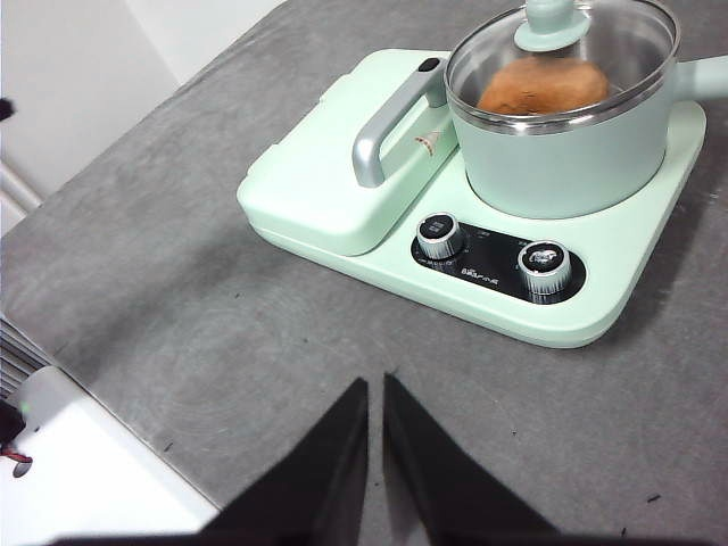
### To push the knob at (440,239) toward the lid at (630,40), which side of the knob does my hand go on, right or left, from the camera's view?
left

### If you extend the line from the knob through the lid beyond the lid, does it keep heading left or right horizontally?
right

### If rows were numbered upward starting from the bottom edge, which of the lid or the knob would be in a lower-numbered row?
the knob

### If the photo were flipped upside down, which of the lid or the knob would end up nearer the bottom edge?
the lid

